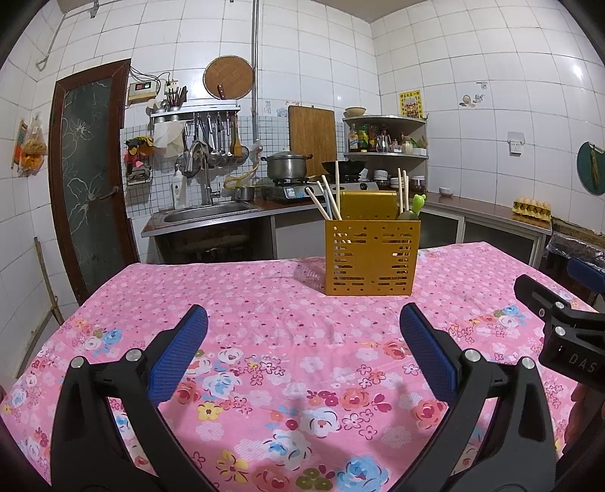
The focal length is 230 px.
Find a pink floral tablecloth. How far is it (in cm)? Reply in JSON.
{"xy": [265, 314], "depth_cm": 33.3}
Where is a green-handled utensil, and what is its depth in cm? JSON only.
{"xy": [416, 203], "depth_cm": 32.2}
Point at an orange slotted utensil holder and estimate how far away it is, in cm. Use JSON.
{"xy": [373, 257], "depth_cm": 35.4}
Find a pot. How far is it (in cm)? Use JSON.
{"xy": [287, 167], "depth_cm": 130.6}
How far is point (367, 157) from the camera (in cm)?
199.5
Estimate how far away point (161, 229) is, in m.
0.85
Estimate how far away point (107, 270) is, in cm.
120.1
